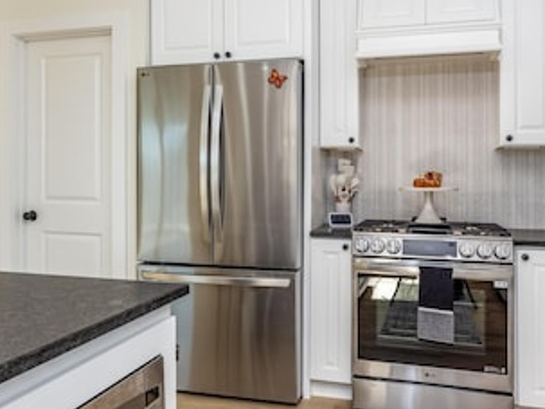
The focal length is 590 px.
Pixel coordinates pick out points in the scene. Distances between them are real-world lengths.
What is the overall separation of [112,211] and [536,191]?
254 cm

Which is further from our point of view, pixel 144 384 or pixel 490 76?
pixel 490 76

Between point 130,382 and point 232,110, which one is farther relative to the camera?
point 232,110

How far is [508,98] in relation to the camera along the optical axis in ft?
10.6

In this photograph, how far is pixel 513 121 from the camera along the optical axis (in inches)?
127

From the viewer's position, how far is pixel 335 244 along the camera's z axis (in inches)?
129

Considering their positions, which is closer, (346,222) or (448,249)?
(448,249)

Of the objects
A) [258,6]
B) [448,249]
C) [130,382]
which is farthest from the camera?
[258,6]

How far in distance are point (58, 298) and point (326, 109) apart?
2.35 m

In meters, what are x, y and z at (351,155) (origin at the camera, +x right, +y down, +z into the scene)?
(0.50, -0.29, 3.82)

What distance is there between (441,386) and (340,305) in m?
0.69

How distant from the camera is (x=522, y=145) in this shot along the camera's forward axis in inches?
127

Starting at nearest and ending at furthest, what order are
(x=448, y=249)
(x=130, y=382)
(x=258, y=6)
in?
(x=130, y=382) < (x=448, y=249) < (x=258, y=6)

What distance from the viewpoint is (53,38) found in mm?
3886

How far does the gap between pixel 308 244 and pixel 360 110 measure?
37.9 inches

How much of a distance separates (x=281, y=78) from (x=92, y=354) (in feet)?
7.60

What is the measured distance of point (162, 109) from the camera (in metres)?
3.46

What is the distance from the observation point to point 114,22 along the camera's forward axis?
3655mm

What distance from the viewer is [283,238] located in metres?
3.23

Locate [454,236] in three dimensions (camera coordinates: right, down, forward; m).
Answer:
(0.90, 0.17, 2.93)

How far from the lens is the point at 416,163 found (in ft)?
12.2

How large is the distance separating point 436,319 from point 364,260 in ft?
1.54

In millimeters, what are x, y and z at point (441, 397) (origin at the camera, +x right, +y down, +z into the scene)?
(866, 985, 2924)
